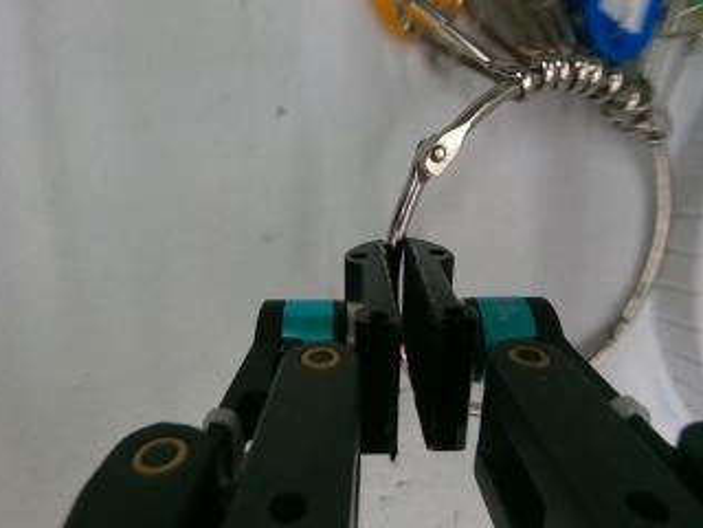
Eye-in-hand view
[request] How far away from the viewer does pixel x=614, y=236 sit? [millimetres]
[reply] 137 mm
[request] Depth ordering question: pixel x=537, y=368 in front of pixel x=466, y=185 relative to the camera?
[reply] Yep
[request] How far away does pixel x=418, y=148 sit from the point where this was shot? [millimetres]
[reply] 127 mm
[request] What's the z-distance of pixel x=341, y=86 from the camera? [millimetres]
[reply] 123 mm
[request] More than 200 mm between the camera and pixel x=534, y=119?
[reply] Nope
[request] What is the depth value of pixel x=299, y=192? [millimetres]
[reply] 126 mm
[request] I'm wondering how far pixel x=614, y=236 is from pixel x=534, y=119. [millimetres]
[reply] 41 mm
